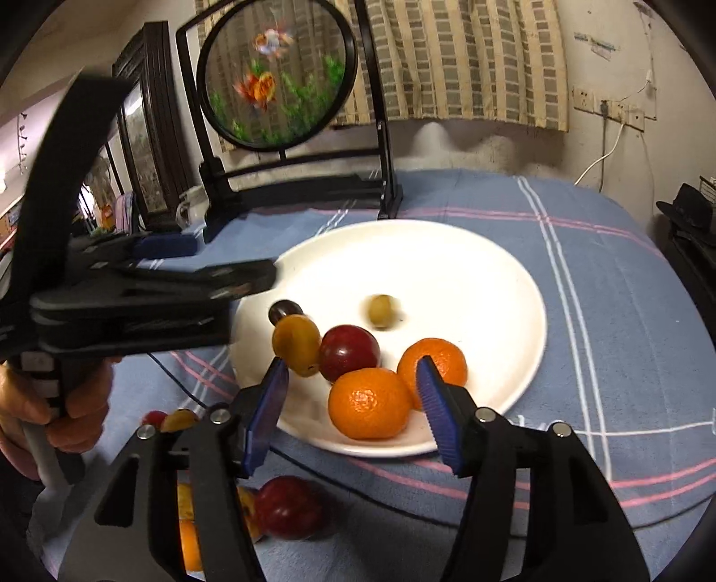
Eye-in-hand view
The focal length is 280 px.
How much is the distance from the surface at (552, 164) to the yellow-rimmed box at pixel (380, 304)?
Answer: I don't see the yellow-rimmed box anywhere in the frame.
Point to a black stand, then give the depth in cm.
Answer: (278, 76), 31.4 cm
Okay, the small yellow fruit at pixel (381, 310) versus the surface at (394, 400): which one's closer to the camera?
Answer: the surface at (394, 400)
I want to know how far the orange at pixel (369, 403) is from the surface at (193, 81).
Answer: 58.5 cm
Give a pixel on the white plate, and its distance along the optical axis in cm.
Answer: (448, 260), 26.7 cm
